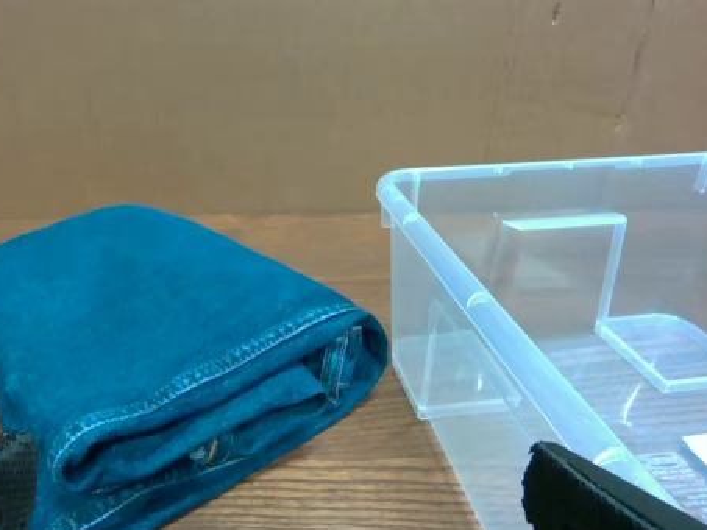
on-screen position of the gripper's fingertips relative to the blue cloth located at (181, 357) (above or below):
below
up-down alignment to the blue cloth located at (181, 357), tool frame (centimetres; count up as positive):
-9
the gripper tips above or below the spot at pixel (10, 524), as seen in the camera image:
above
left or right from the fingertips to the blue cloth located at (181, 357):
left
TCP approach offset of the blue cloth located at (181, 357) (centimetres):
17
